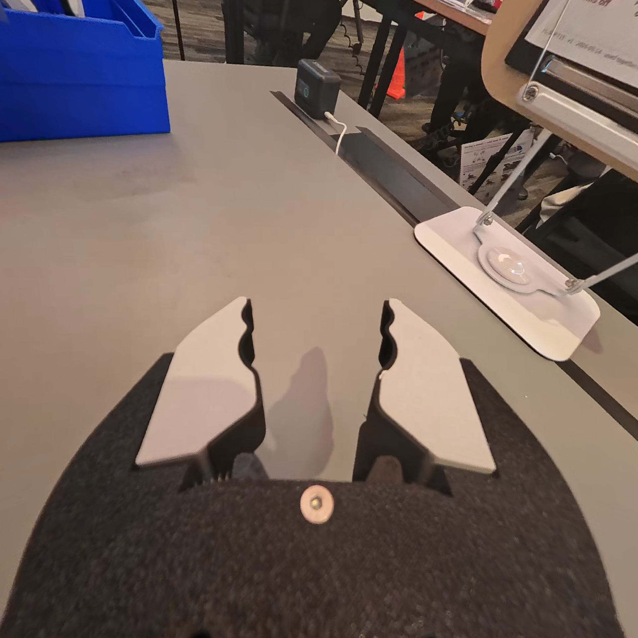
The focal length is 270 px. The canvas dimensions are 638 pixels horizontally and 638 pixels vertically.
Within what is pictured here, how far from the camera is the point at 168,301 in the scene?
0.223 m

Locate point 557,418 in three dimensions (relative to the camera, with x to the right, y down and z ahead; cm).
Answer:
(21.8, 9.1, 24.5)

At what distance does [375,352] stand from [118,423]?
201mm

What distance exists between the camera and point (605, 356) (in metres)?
0.305

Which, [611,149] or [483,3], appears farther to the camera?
[483,3]

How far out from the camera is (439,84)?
88.10 inches

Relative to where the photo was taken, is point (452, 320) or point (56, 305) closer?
point (56, 305)

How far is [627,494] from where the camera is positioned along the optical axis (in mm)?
220

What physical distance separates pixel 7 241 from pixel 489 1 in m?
2.442

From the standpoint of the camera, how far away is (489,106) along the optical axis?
171.2 centimetres

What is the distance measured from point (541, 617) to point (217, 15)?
495.8 centimetres

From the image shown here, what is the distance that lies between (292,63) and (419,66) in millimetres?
997

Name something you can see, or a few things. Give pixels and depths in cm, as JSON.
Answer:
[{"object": "dark charger block", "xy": [316, 89], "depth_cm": 44.0}, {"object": "blue bin", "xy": [79, 79], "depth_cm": 26.6}, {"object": "grey table", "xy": [207, 224], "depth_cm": 27.9}]

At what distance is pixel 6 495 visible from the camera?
0.142 m

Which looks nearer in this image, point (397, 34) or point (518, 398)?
point (518, 398)

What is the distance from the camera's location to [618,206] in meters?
0.729

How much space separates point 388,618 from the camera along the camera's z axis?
0.037m

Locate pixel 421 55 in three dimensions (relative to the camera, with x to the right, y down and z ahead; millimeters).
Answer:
(788, -2020, 2051)
